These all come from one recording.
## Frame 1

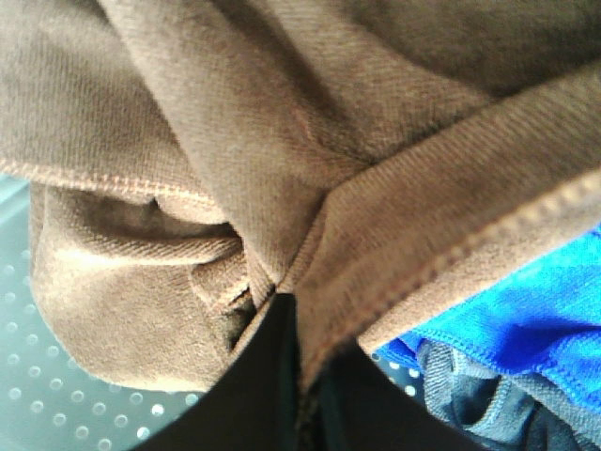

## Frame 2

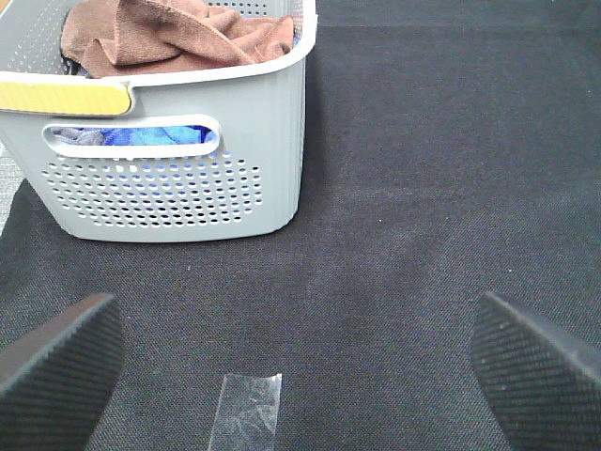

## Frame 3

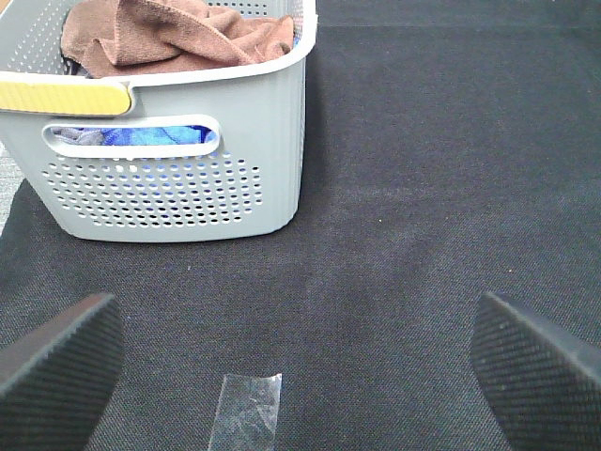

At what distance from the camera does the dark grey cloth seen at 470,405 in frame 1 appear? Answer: roughly 21.7 cm
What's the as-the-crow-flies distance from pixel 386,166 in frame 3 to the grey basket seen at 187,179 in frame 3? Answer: roughly 22.9 cm
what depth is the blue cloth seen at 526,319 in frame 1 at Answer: roughly 17.8 cm
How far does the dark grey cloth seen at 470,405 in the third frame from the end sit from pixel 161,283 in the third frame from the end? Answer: roughly 15.1 cm
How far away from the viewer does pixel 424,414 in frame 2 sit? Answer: roughly 34.1 cm
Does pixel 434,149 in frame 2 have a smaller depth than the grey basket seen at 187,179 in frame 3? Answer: no
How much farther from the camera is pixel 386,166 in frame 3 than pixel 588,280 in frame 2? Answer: 9.2 cm
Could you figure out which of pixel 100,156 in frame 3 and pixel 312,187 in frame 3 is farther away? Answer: pixel 312,187 in frame 3
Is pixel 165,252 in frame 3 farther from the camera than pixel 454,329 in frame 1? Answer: yes
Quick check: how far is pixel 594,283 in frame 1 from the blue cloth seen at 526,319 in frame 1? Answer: roughly 2.9 cm
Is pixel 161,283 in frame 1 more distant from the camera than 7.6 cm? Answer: yes
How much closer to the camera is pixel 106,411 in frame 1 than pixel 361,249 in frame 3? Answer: 23.7 cm
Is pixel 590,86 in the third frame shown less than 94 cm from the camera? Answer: yes
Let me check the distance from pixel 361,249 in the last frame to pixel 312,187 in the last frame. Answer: roughly 9.0 cm
